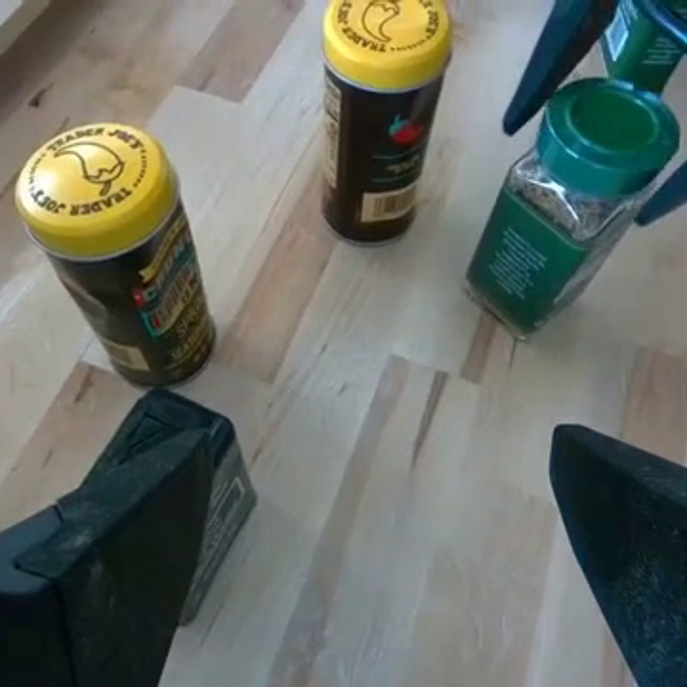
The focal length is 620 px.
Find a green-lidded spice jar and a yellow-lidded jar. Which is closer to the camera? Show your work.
Green-lidded spice jar: pixel (577, 184), depth ≈ 20.5 cm
Yellow-lidded jar: pixel (98, 199), depth ≈ 18.4 cm
Comparison: 18.4 < 20.5
Closer: yellow-lidded jar
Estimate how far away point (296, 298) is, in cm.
30.0
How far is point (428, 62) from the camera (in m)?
0.225
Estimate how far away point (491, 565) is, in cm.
24.3
